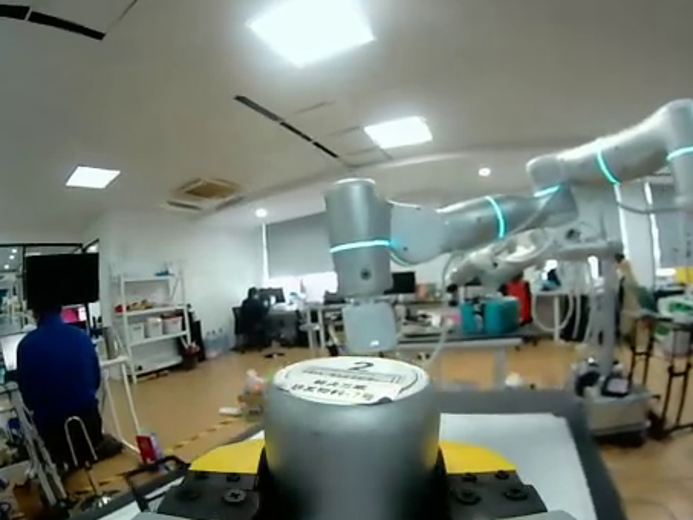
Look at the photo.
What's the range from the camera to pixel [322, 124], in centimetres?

That's 299.0 centimetres.

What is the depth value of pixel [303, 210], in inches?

I'd say 227.2 inches.

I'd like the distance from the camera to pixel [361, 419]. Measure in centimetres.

Looks like 6.6 centimetres.

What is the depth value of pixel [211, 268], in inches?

Roughly 213.5 inches from the viewpoint.

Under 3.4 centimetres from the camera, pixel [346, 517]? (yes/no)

No.

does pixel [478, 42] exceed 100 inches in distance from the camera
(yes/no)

No.

